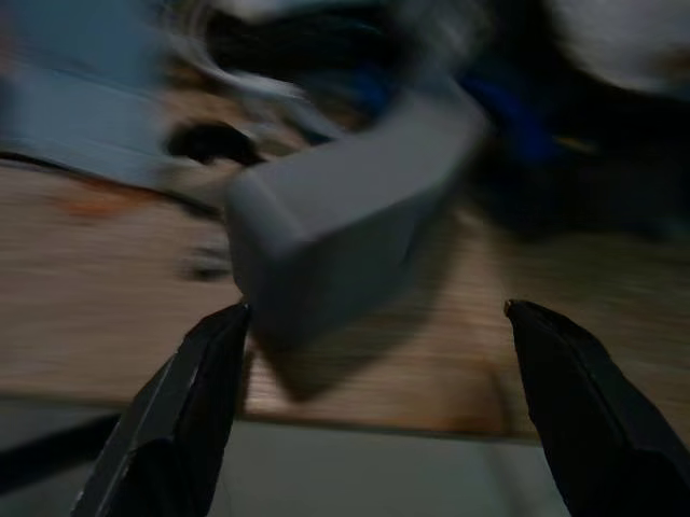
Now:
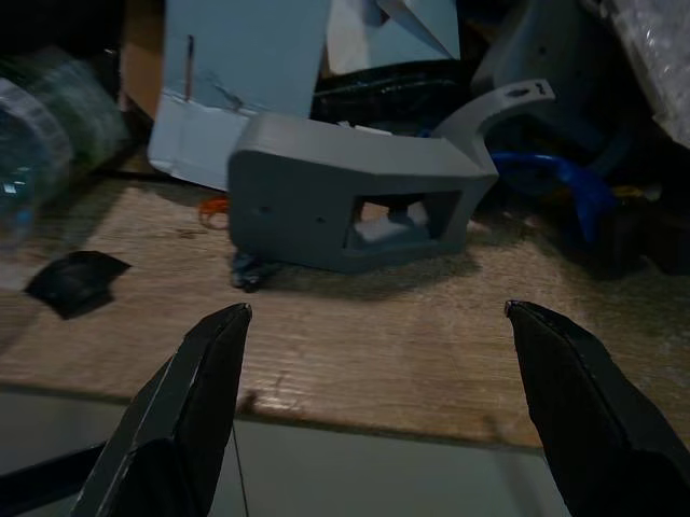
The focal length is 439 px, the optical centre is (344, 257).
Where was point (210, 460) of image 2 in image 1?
on the gripper
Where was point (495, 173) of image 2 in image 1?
moved
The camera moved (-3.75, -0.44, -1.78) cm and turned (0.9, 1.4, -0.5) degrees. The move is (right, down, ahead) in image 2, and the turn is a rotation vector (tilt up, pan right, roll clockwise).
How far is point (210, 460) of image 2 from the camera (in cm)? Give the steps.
Match in image 1: it moves with the camera, so can't triangulate
Depth ≈ 7.7 cm
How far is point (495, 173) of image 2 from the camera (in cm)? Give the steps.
Match in image 1: it moved, so can't triangulate
Depth ≈ 17.8 cm
